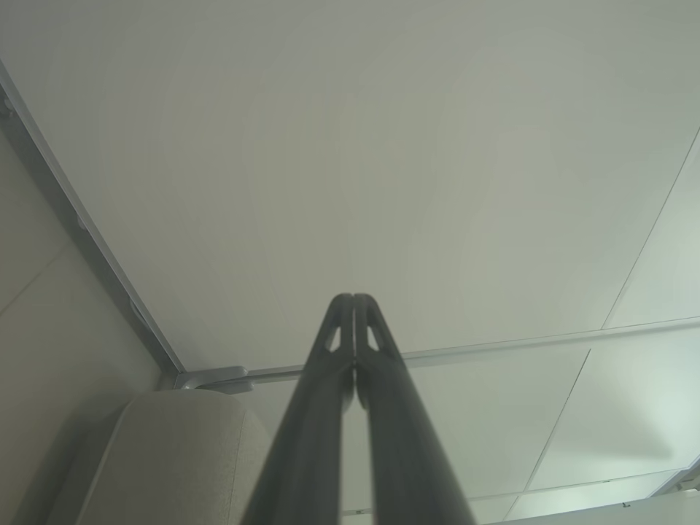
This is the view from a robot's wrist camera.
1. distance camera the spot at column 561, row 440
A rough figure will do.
1.17 metres
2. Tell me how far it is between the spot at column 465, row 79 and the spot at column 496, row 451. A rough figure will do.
1.20 metres
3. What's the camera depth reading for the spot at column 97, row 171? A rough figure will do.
0.58 metres
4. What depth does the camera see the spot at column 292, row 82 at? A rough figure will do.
0.50 metres
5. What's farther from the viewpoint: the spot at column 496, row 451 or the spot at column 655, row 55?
The spot at column 496, row 451
